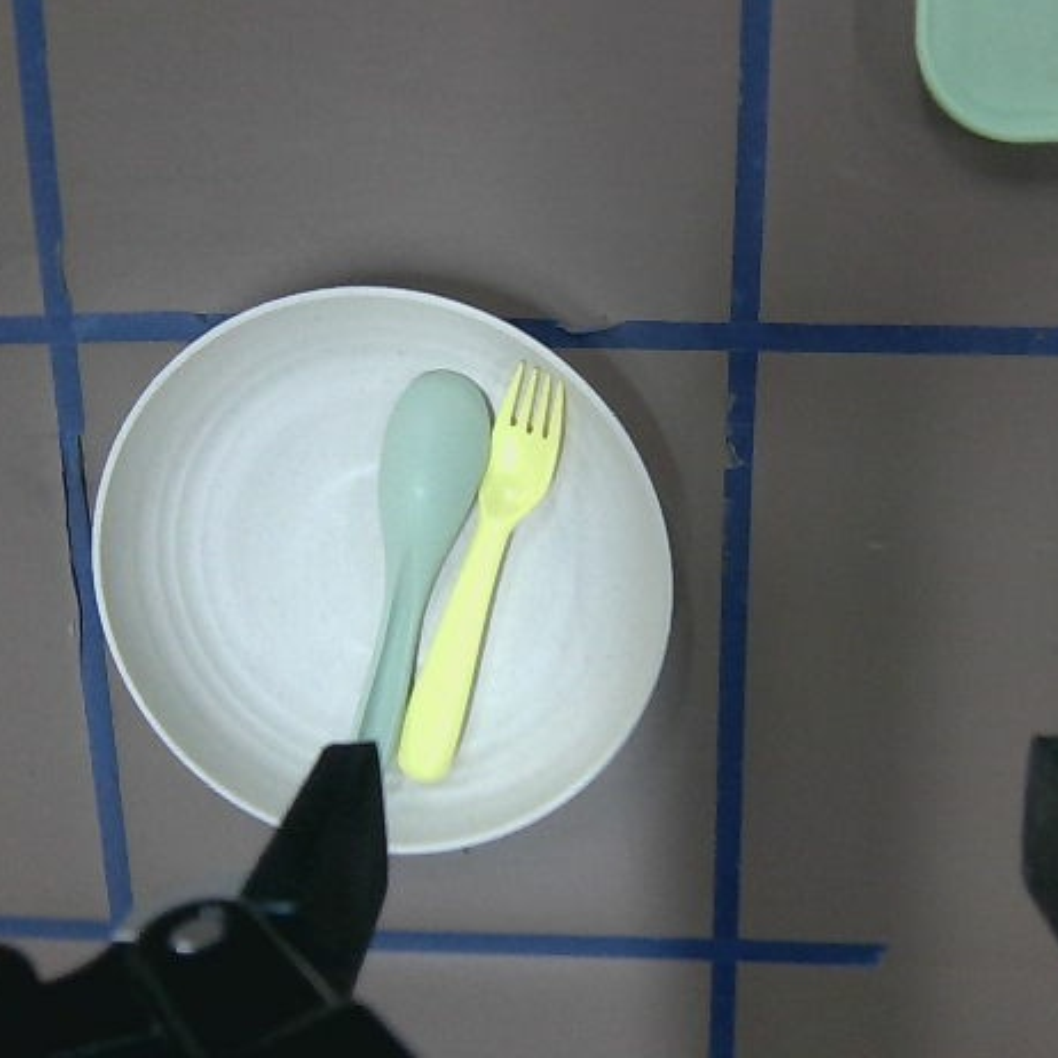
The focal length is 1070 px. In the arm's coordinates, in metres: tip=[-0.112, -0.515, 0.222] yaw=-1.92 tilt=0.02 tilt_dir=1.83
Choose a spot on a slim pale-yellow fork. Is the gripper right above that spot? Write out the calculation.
Slim pale-yellow fork: at (532, 411)
Where the gripper would land: (680, 477)
Gap right in the image ≈ -0.051 m
Gap up in the image ≈ 0.025 m
Image right, in the arm's axes = (cos(yaw), sin(yaw)) = (cos(-1.92), sin(-1.92)) = (-0.342, -0.940)
Image up, in the arm's axes = (-sin(yaw), cos(yaw)) = (0.940, -0.342)
Move = gap right * image right + gap up * image up = -0.051 * (-0.342, -0.940) + 0.025 * (0.940, -0.342) = (0.041, 0.039) m
Goal = tip + move = (-0.112, -0.515) + (0.041, 0.039) = (-0.071, -0.476) m
Length of the move = sqrt(0.041^2 + 0.039^2) = 0.057 m
Lined up (within 0.02 m)? 0.057 >= 0.02, so no
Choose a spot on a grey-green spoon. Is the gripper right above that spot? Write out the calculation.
Grey-green spoon: at (436, 438)
Where the gripper would land: (680, 477)
Gap right in the image ≈ -0.083 m
Gap up in the image ≈ 0.017 m
Image right, in the arm's axes = (cos(yaw), sin(yaw)) = (cos(-1.92), sin(-1.92)) = (-0.342, -0.940)
Image up, in the arm's axes = (-sin(yaw), cos(yaw)) = (0.940, -0.342)
Move = gap right * image right + gap up * image up = -0.083 * (-0.342, -0.940) + 0.017 * (0.940, -0.342) = (0.044, 0.072) m
Goal = tip + move = (-0.112, -0.515) + (0.044, 0.072) = (-0.068, -0.443) m
Length of the move = sqrt(0.044^2 + 0.072^2) = 0.084 m
Lined up (within 0.02 m)? 0.084 >= 0.02, so no
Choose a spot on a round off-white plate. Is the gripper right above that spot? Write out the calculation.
Round off-white plate: at (237, 543)
Where the gripper would land: (680, 477)
Gap right in the image ≈ -0.159 m
Gap up in the image ≈ -0.022 m
Image right, in the arm's axes = (cos(yaw), sin(yaw)) = (cos(-1.92), sin(-1.92)) = (-0.342, -0.940)
Image up, in the arm's axes = (-sin(yaw), cos(yaw)) = (0.940, -0.342)
Move = gap right * image right + gap up * image up = -0.159 * (-0.342, -0.940) + (-0.022) * (0.940, -0.342) = (0.034, 0.157) m
Goal = tip + move = (-0.112, -0.515) + (0.034, 0.157) = (-0.078, -0.358) m
Length of the move = sqrt(0.034^2 + 0.157^2) = 0.161 m
Lined up (within 0.02 m)? 0.161 >= 0.02, so no
